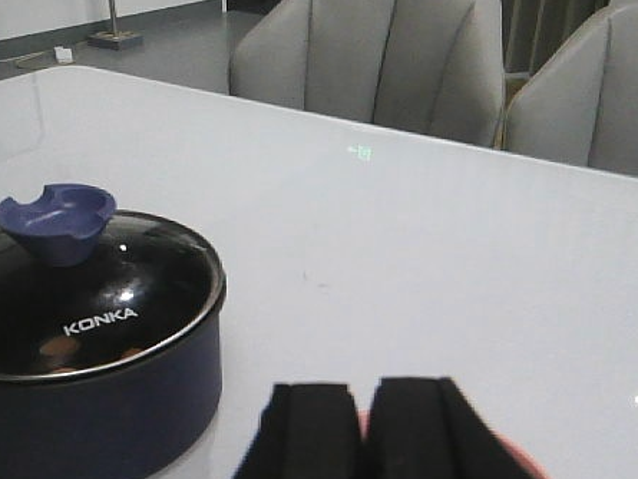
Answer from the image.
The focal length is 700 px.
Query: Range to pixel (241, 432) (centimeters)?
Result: 43.1 centimetres
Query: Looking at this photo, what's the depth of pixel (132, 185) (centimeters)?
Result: 75.7 centimetres
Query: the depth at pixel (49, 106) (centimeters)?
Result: 97.3 centimetres
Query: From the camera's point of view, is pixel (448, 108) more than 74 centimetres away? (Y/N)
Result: Y
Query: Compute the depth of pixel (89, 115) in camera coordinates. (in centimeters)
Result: 94.8 centimetres
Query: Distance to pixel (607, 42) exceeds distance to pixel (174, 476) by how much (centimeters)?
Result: 64.4 centimetres
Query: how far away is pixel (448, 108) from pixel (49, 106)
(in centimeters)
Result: 59.2 centimetres
